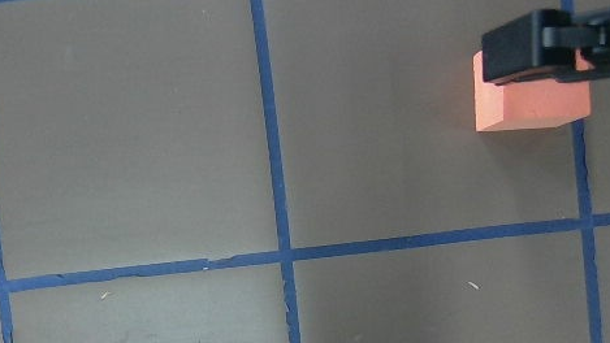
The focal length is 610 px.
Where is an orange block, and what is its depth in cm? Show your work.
Location: (546, 103)
Endpoints: (475, 90), (589, 90)
Size in pixels = 589 − 475 = 114 px
True size ≈ 8.1 cm
Distance from the camera = focal length × true size / size in pixels = 610 × 8.1 / 114 = 43.3 cm
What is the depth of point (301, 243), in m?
0.497
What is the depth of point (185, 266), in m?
0.503
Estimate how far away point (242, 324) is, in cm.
50.3
